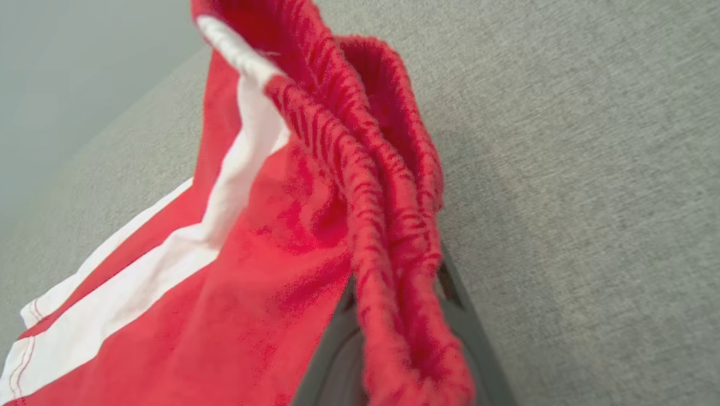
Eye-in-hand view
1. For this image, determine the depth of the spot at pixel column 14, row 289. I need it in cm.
34.0 centimetres
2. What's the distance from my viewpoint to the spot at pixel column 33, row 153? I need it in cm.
76.0 centimetres
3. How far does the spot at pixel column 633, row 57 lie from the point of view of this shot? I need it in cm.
13.2 centimetres
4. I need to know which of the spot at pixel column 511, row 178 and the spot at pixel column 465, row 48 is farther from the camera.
the spot at pixel column 465, row 48
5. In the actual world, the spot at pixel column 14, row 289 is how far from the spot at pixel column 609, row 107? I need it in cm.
42.4 centimetres
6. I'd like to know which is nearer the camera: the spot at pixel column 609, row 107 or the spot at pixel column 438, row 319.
the spot at pixel column 438, row 319
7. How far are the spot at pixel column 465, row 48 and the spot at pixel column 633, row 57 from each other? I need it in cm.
6.3 centimetres
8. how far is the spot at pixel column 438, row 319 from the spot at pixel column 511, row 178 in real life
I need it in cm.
8.2 centimetres
